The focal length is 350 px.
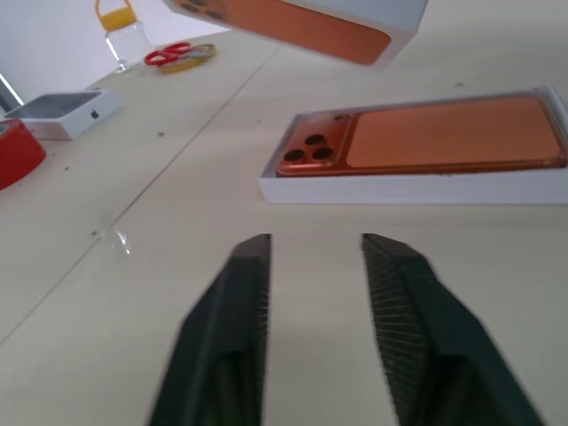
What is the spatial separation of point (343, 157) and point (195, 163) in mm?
150

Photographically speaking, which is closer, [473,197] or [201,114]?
[473,197]

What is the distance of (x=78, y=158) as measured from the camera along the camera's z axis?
16.02 inches

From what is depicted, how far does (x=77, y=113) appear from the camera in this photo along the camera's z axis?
1.535 ft

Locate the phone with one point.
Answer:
[445, 141]

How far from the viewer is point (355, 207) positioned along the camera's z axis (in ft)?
0.71

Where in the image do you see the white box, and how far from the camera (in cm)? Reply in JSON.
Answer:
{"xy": [398, 189], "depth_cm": 19.9}

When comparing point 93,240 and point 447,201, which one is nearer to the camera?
point 447,201

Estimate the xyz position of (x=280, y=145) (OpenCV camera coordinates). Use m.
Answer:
(-0.002, -0.051, 0.261)

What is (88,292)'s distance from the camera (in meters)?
0.22

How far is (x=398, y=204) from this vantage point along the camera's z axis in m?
0.20

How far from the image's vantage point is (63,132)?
18.16 inches

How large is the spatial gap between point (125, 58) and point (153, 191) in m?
0.52

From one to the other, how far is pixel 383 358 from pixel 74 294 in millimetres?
213

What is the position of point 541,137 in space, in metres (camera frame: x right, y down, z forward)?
(0.138, -0.042, 0.186)

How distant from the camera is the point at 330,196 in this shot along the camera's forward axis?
220 millimetres

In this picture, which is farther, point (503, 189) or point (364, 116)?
point (364, 116)

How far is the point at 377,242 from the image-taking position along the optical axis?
0.307 ft

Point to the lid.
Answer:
(391,22)
